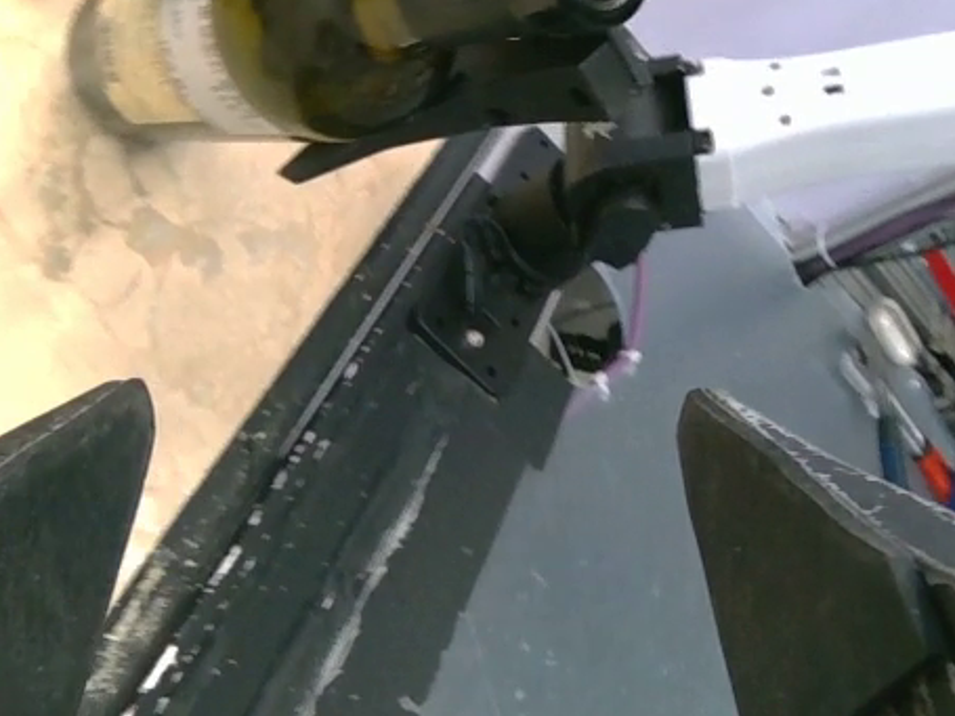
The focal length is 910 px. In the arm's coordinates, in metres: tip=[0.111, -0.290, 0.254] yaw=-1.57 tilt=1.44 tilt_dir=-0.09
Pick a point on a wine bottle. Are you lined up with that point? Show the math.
Wine bottle: pixel (225, 36)
Where the gripper would land if it went straight down: (3, 626)
Offset right in the picture ≈ -0.022 m (as if seen from straight overhead; perspective puts the point's pixel right of the landing spot)
Offset up in the picture ≈ 0.124 m
Picture right, in the arm's axes = (cos(yaw), sin(yaw)) = (cos(-1.57), sin(-1.57)) = (0.001, -1.000)
Picture up, in the arm's axes = (-sin(yaw), cos(yaw)) = (1.000, 0.001)
Move = offset right × picture right + offset up × picture up = -0.022 × (0.001, -1.000) + 0.124 × (1.000, 0.001) = (0.124, 0.022) m
Target = tip + move = (0.111, -0.290) + (0.124, 0.022) = (0.235, -0.268) m
Length of the move = √(0.124² + 0.022²) = 0.126 m
Lined up (within 0.02 m)? 0.126 ≥ 0.02, so no
